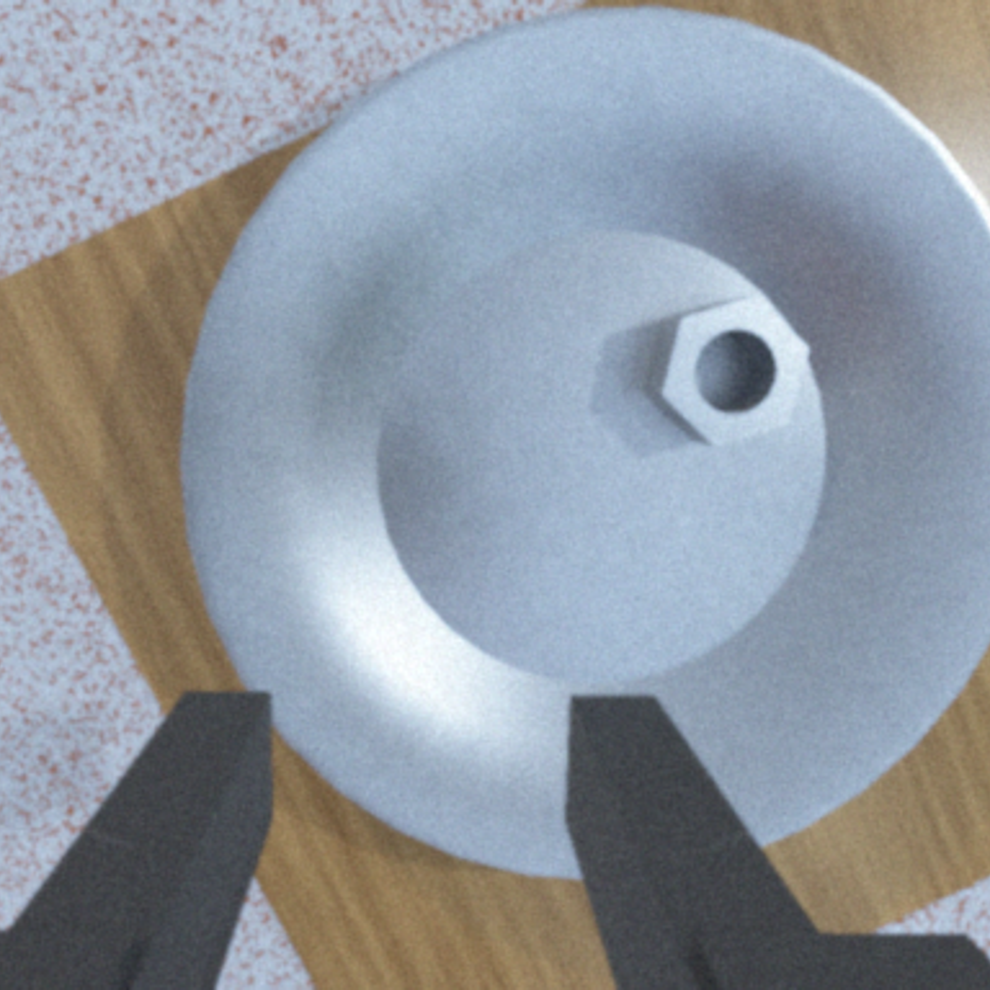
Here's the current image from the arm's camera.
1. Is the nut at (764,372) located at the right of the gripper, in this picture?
yep
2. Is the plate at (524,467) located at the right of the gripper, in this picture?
yep
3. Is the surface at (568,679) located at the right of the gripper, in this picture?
yep
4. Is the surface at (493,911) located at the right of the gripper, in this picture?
yep
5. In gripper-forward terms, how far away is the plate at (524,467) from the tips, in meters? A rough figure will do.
0.10 meters
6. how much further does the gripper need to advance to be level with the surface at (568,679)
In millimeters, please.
103 millimeters
